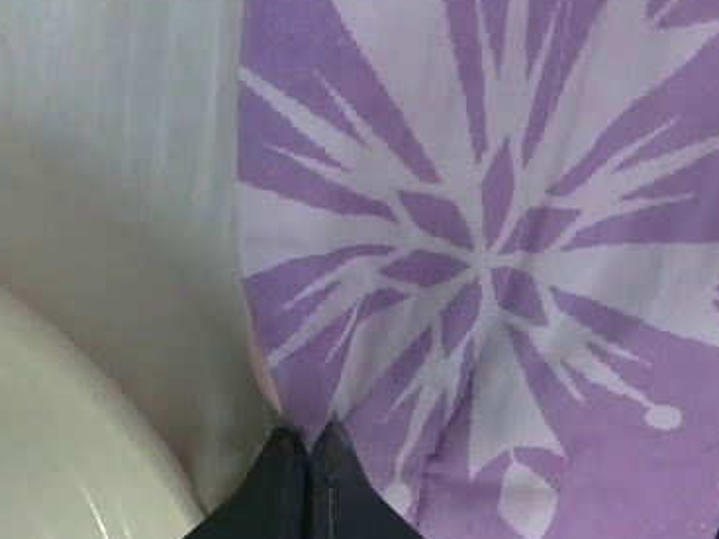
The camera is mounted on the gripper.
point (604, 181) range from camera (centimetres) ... 12.6
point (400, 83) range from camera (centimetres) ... 11.8
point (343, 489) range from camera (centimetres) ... 10.5
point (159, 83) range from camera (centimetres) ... 11.6
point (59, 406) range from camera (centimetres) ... 12.8
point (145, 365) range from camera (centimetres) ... 13.2
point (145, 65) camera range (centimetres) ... 11.5
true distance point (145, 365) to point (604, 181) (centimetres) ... 8.3
